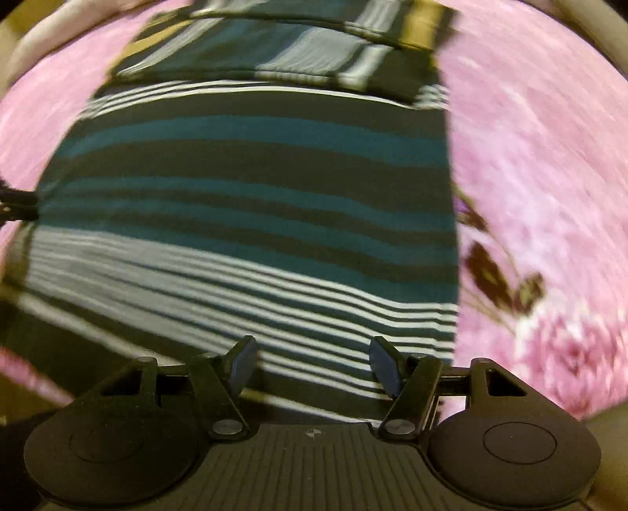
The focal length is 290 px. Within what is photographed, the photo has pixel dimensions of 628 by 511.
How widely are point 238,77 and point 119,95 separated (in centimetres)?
18.1

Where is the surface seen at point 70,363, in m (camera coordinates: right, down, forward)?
(-0.205, 0.075, 0.186)

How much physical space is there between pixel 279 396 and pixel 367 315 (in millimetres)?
75

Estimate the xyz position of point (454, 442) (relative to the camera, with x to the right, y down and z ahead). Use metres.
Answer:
(0.031, 0.035, 0.050)

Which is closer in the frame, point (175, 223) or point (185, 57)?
point (175, 223)

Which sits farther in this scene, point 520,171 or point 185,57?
point 185,57

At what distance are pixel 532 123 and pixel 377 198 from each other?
0.22 meters

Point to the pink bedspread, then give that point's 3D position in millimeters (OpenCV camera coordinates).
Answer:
[550,157], at (246, -121, 208)

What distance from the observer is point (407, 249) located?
19.4 cm

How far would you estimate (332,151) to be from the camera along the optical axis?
217mm

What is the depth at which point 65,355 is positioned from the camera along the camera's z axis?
7.38 inches

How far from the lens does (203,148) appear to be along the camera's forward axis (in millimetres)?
228

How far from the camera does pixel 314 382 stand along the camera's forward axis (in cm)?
17.5

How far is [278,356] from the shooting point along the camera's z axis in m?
0.18

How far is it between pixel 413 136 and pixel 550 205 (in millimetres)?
142

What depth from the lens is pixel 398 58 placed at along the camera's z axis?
248 millimetres

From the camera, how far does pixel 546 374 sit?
164mm
